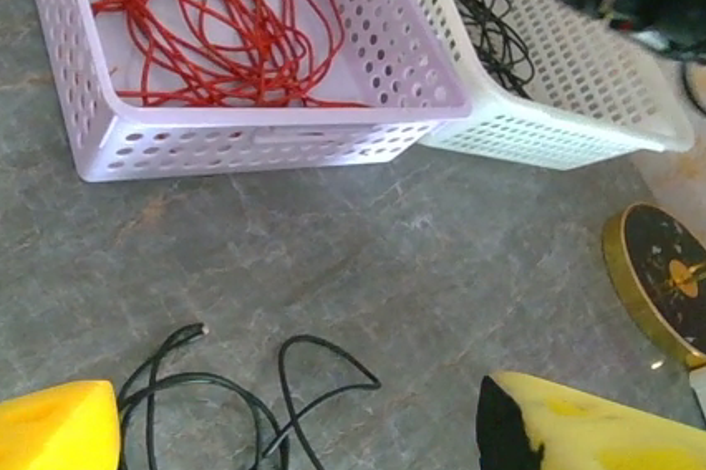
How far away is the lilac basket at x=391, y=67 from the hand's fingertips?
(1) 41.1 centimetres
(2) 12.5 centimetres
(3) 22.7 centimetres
(1) 41.1 centimetres
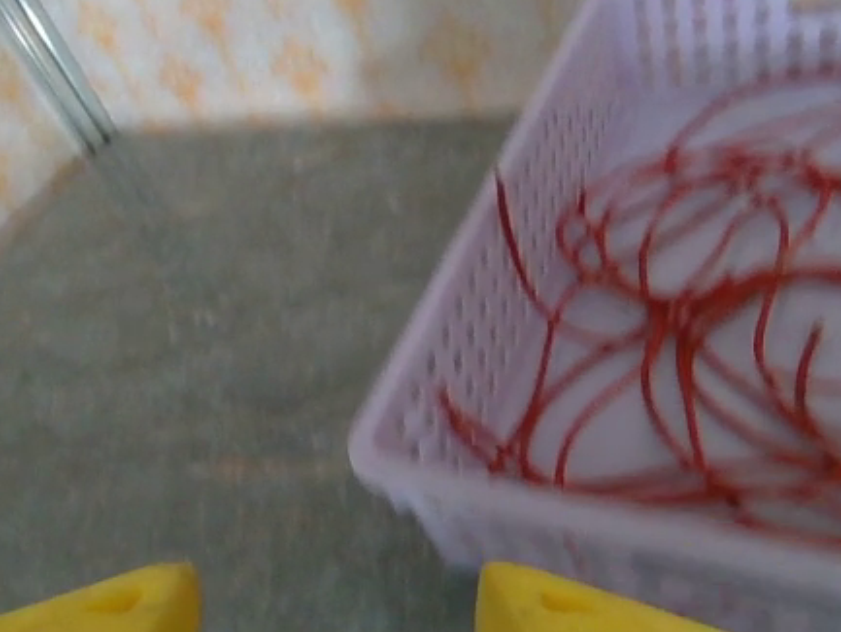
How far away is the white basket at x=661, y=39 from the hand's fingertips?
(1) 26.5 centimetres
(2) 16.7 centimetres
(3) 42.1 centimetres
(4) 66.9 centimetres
(3) 42.1 centimetres
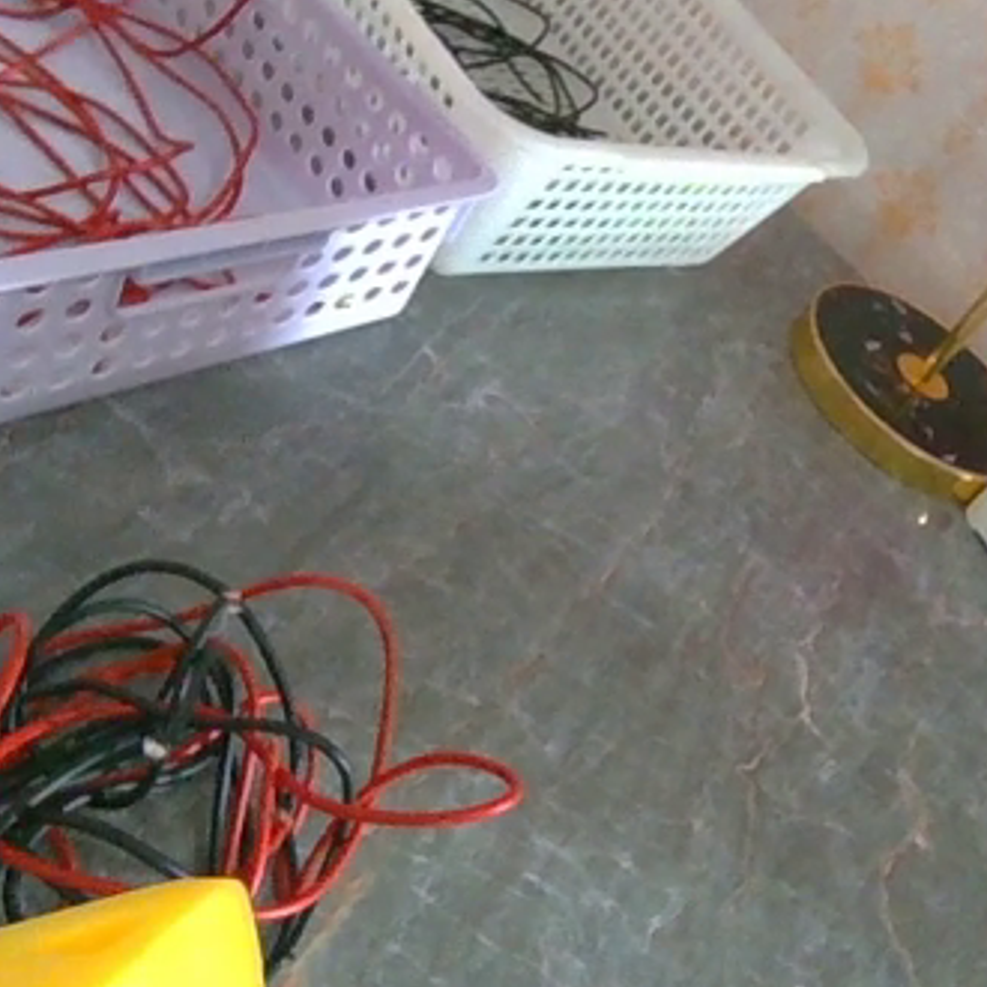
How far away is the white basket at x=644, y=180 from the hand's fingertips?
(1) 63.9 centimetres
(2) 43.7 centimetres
(2) 43.7 centimetres
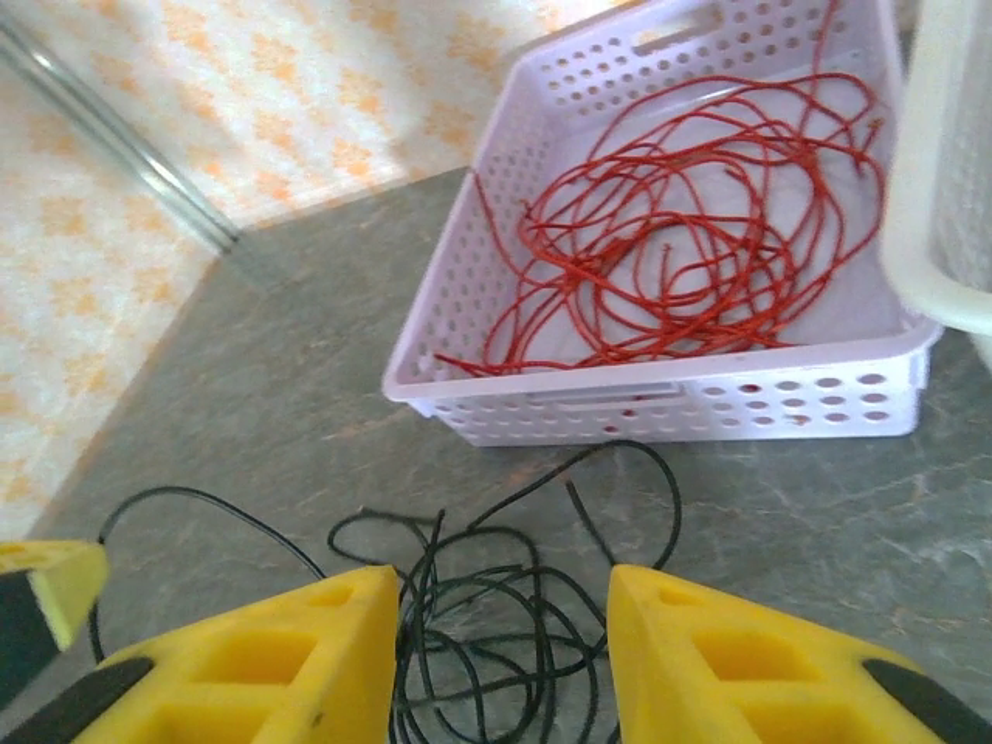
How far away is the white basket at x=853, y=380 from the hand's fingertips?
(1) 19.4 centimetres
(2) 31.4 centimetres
(1) 19.4 centimetres
